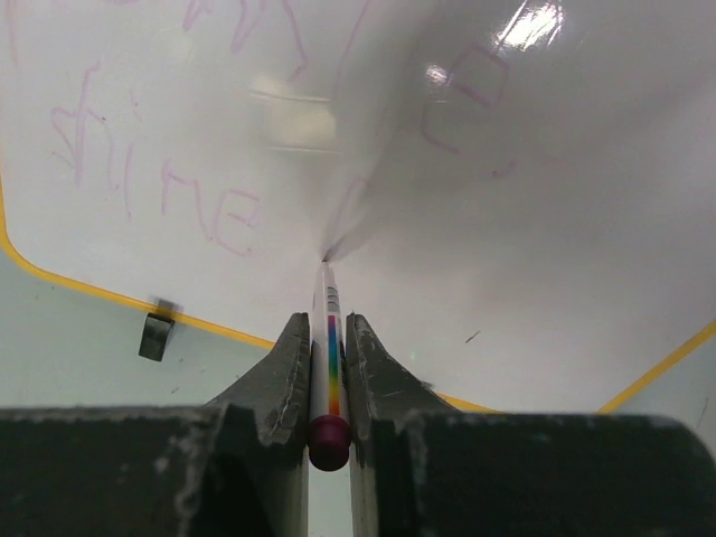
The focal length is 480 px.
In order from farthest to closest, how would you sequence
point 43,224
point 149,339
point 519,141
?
point 149,339, point 43,224, point 519,141

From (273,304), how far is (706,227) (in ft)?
0.648

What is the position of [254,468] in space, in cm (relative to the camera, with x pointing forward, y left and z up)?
(4.7, 1.0, -2.0)

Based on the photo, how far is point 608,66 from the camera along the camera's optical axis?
0.554 feet

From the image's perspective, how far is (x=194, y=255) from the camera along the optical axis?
23.0 centimetres

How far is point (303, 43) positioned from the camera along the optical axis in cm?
16.6

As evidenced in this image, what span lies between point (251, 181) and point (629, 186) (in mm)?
154

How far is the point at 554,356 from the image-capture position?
0.863 ft

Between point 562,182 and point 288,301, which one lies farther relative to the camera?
point 288,301

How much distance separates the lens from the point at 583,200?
0.203 m

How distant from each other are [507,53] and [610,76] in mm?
37

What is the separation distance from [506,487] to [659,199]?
8.16 inches

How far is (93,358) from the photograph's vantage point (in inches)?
10.39

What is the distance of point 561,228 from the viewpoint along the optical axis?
0.211 meters

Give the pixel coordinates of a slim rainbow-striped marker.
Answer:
(327, 293)

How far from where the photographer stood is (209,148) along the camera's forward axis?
193mm

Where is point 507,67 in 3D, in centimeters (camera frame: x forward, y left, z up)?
(17.0, -5.2, 7.0)

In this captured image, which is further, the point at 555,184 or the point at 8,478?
the point at 555,184
